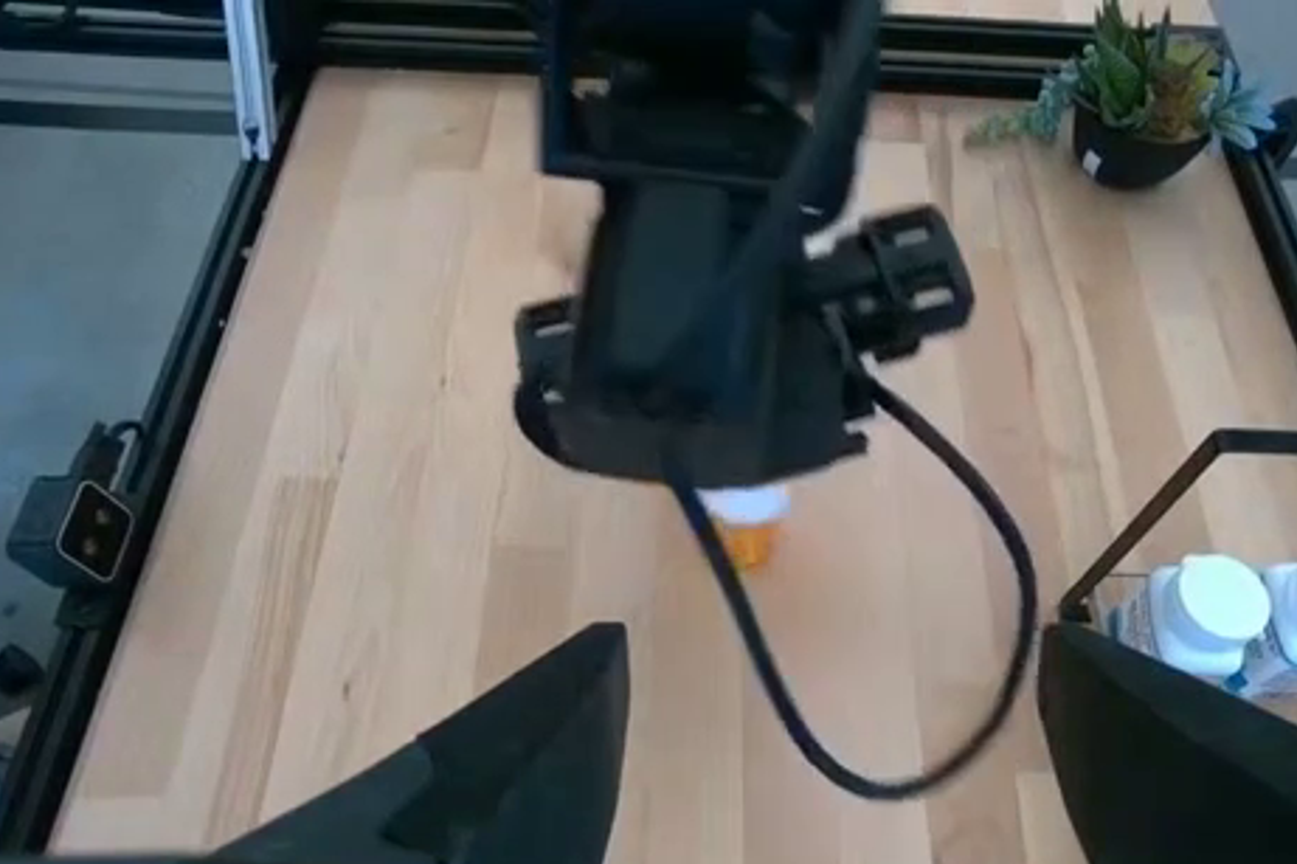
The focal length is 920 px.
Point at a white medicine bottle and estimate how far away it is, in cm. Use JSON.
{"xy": [1191, 617], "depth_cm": 38.3}
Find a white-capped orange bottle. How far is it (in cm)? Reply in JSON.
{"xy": [749, 510], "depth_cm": 46.4}
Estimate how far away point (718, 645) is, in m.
0.498
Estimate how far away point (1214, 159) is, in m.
0.716
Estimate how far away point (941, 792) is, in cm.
46.5
